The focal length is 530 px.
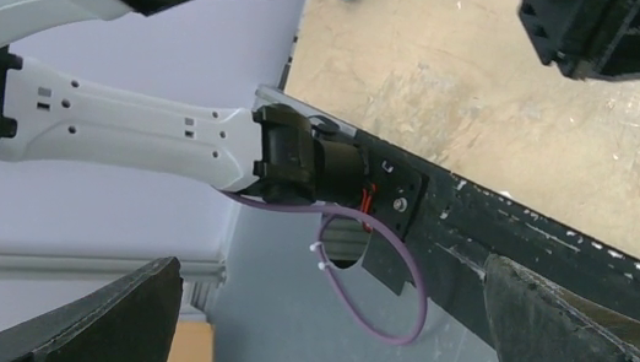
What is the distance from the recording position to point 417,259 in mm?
490

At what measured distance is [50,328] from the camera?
0.313 ft

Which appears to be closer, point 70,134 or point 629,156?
point 629,156

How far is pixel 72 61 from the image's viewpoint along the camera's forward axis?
68.0 centimetres

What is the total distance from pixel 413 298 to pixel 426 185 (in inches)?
4.14

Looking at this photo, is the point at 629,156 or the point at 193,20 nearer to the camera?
the point at 629,156

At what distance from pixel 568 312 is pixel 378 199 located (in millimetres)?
440

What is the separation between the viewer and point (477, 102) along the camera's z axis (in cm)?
46.0

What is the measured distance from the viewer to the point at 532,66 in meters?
0.417

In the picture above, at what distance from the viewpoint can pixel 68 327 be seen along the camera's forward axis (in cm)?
9.4

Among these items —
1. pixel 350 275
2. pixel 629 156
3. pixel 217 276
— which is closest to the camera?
pixel 629 156

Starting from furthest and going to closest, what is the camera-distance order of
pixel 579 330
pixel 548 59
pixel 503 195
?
pixel 503 195, pixel 548 59, pixel 579 330

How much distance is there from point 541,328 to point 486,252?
1.105 feet

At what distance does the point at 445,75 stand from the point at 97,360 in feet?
1.469

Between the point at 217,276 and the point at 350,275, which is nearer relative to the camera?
the point at 350,275

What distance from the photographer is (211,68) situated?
2.512 feet

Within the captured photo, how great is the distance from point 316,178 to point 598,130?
248 millimetres

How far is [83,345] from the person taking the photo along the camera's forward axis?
9.3 centimetres

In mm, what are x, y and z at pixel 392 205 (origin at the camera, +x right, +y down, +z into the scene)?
(72, 24, 519)

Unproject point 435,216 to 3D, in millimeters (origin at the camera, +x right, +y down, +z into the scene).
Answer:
(105, 32, 480)

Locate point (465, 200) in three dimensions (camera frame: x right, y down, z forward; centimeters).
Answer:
(12.5, 1.7, 45.6)

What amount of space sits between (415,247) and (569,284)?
6.08 inches

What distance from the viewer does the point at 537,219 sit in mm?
395
